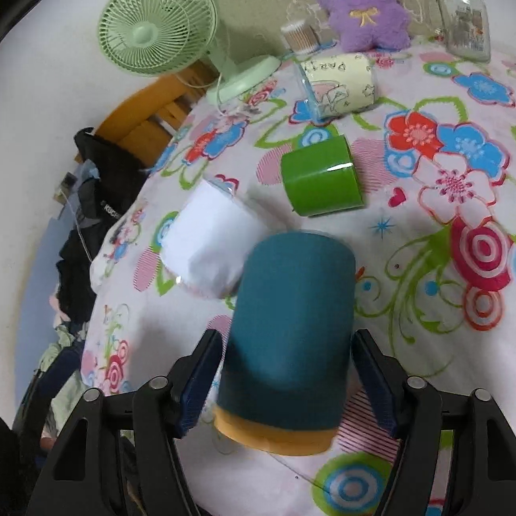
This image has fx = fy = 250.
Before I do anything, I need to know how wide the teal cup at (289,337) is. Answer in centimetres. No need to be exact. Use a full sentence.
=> The teal cup at (289,337) is roughly 6 centimetres across.
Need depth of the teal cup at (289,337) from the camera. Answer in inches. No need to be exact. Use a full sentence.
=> The estimated depth of the teal cup at (289,337) from the camera is 4 inches.
